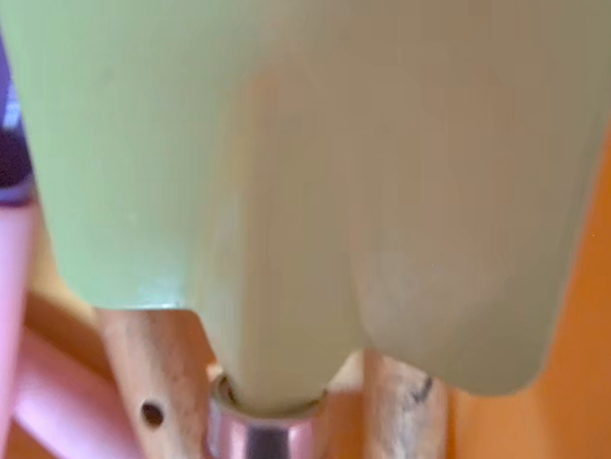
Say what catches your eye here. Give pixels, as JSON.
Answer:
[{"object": "green-bladed shovel", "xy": [300, 120]}]

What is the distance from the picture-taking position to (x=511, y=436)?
113 mm

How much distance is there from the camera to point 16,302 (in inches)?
4.20

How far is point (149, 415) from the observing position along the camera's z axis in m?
0.118

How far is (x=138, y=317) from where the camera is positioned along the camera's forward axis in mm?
114

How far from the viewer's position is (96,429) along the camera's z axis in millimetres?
128
